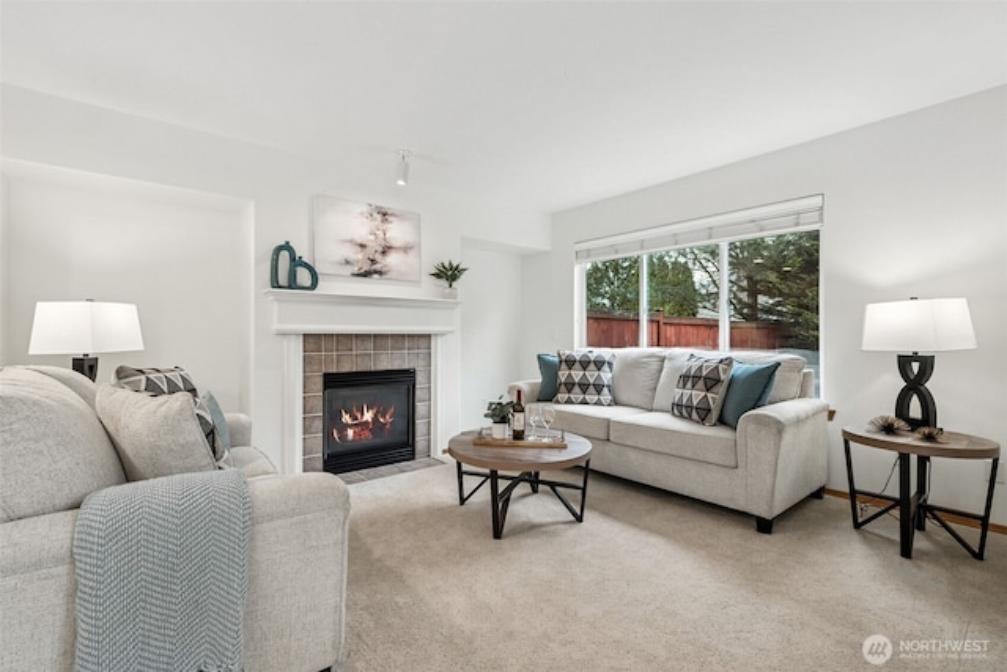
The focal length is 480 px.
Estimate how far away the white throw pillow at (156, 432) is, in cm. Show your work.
Endpoints: (97, 389), (216, 468)
Physical size ≈ 40.7 cm
Size in the image = √((216 - 97)² + (468 - 389)²) = 143 px
Distance = focal length × physical size / size in the image = 480 × 40.7 / 143 = 136.6 cm
